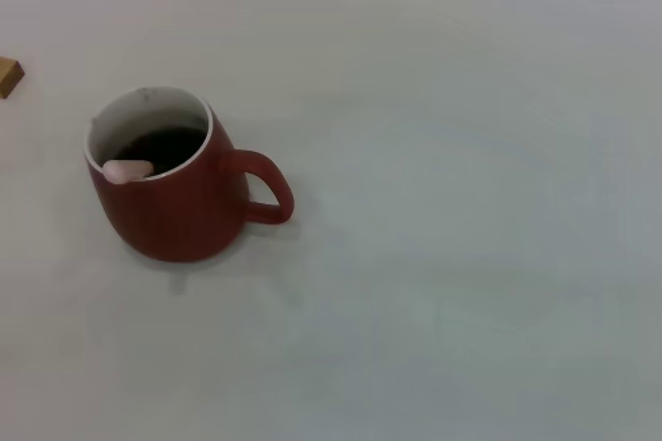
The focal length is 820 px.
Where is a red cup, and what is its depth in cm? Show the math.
Location: (176, 188)
Endpoints: (143, 88), (221, 250)
Apparent span = sqrt((221 - 143)^2 + (250 - 88)^2) = 180 px
Real span: about 11.7 cm
Depth = focal length * real span / apparent span = 820 * 11.7 / 180 = 53.3 cm
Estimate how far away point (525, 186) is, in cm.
61.1
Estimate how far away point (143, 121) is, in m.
0.56
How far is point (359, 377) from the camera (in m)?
0.54
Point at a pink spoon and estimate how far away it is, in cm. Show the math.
Location: (129, 170)
Endpoints: (101, 172), (151, 172)
Apparent span = 151 - 101 = 50 px
Real span: about 3.3 cm
Depth = focal length * real span / apparent span = 820 * 3.3 / 50 = 54.1 cm
